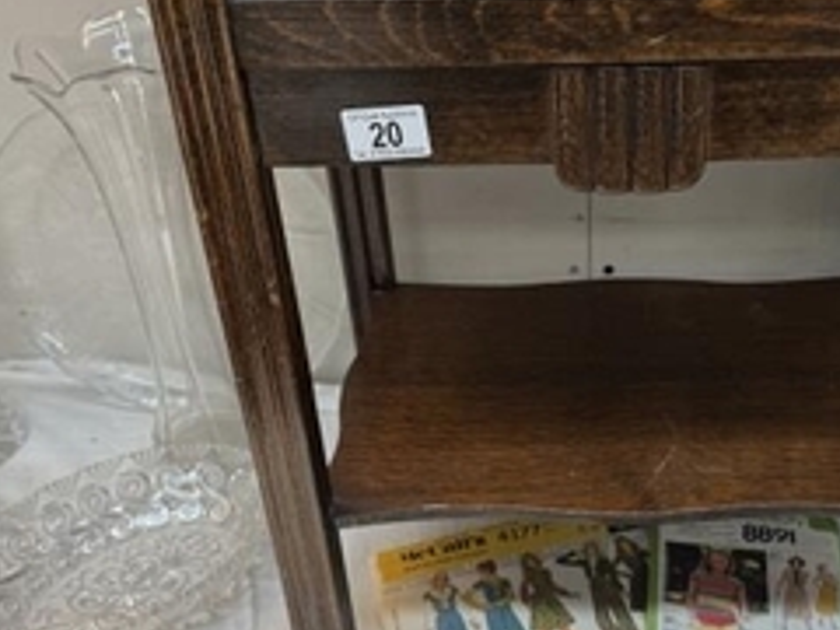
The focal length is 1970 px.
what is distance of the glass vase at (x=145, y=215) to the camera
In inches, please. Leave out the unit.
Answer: 44.5
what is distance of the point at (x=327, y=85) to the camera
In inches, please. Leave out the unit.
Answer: 33.8
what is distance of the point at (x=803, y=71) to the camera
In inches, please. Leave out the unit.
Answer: 33.8
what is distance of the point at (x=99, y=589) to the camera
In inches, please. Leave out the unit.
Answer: 44.7
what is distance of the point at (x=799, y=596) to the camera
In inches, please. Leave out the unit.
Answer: 44.1
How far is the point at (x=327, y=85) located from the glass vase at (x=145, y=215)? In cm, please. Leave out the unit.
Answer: 31.0
